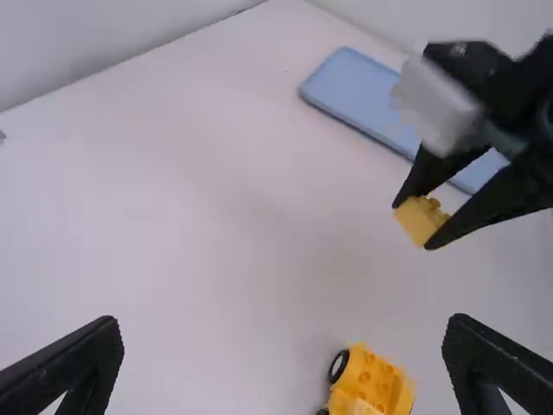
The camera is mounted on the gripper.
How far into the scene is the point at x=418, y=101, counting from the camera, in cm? Estimated at 14.0 cm.
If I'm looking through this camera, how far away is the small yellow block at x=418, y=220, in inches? About 9.2 in from the camera.
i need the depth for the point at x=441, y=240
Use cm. About 21.9 cm from the camera.
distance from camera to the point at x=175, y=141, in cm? Estimated at 38.5 cm.
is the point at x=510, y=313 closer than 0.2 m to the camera Nope.
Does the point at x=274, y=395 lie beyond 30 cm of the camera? Nope.
